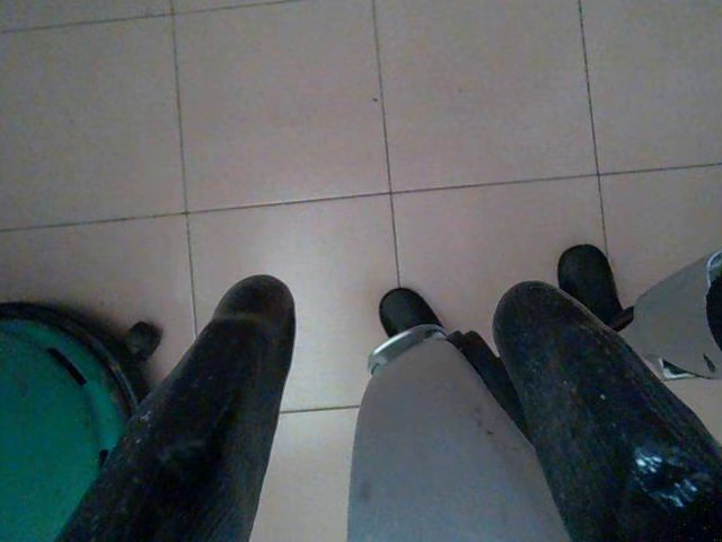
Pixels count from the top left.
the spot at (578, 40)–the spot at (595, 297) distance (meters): 0.355
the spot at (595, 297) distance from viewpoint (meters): 0.587
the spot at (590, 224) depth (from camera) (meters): 0.628
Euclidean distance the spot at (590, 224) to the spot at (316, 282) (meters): 0.391
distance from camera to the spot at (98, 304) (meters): 0.662
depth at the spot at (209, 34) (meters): 0.649
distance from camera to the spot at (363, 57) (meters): 0.639
